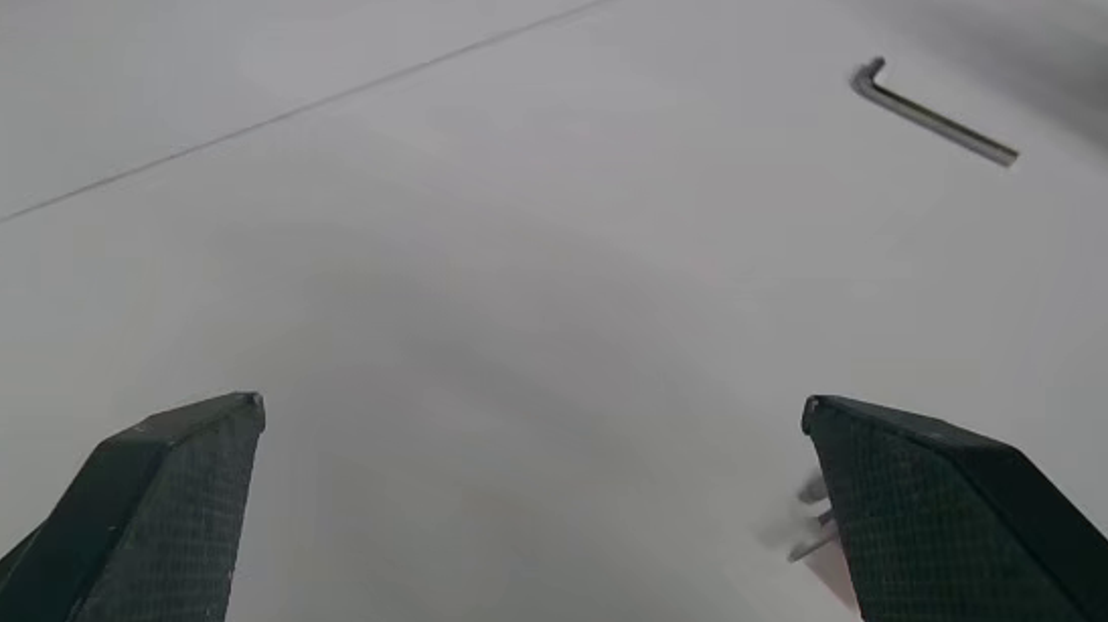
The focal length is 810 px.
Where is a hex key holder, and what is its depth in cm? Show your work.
Location: (999, 152)
Opposite edges: (860, 68), (996, 163)
Apparent span = sqrt((996 - 860)^2 + (163 - 68)^2) = 166 px
True span: about 6.7 cm
Depth = focal length * true span / apparent span = 810 * 6.7 / 166 = 32.7 cm
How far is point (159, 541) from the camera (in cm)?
7.0
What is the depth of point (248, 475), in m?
0.10
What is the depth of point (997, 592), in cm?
6.7
